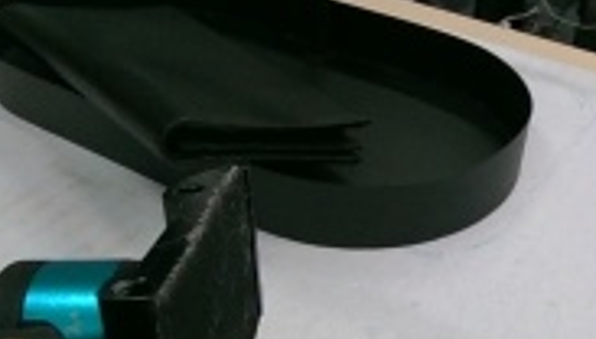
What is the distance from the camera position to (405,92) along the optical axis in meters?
0.381

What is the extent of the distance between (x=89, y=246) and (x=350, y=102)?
15.5 centimetres

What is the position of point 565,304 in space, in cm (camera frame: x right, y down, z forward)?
(9.7, 4.9, 24.5)

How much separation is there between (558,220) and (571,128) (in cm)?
8.2

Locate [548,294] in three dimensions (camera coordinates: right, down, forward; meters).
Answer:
(0.093, 0.046, 0.249)

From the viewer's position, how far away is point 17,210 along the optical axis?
0.994ft

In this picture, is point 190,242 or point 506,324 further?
point 506,324

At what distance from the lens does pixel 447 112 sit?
1.190ft

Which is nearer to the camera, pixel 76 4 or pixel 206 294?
pixel 206 294

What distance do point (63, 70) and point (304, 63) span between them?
0.440 ft

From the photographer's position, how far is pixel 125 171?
0.325 meters

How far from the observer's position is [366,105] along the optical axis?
37.1cm

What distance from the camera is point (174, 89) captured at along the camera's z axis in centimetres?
29.3

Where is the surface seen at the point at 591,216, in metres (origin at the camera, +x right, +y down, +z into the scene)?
(0.125, 0.019, 0.288)

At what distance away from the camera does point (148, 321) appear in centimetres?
7.7

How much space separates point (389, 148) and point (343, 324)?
117mm

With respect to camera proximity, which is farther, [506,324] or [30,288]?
[506,324]

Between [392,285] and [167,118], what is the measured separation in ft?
0.327

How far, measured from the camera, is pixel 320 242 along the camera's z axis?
27.6 centimetres

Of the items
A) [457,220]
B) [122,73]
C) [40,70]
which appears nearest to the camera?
[457,220]

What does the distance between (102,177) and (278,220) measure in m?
0.089

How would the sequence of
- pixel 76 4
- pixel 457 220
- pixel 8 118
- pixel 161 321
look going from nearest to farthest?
pixel 161 321
pixel 457 220
pixel 8 118
pixel 76 4

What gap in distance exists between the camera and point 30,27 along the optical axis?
1.188 feet
